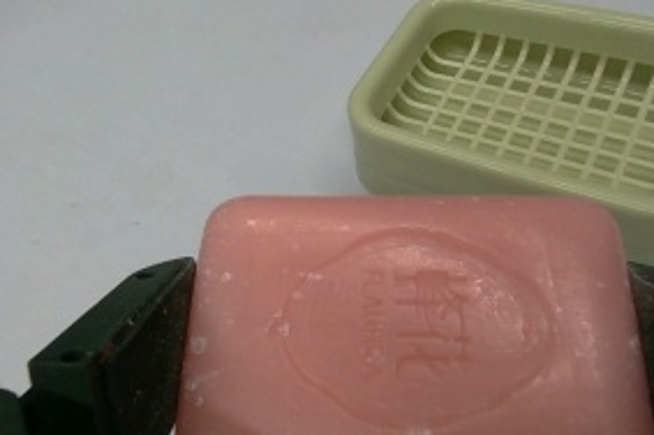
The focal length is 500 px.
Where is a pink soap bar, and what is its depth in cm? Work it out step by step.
Location: (412, 364)
Edges: (190, 349), (638, 349)
Size in pixels = 638 − 190 = 448 px
Real size ≈ 7.3 cm
Depth = focal length × real size / size in pixels = 500 × 7.3 / 448 = 8.1 cm
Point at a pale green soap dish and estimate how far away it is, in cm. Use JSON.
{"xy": [525, 96], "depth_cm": 19.0}
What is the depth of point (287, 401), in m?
0.079
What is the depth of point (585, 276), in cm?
8.4
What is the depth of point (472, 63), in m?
0.208
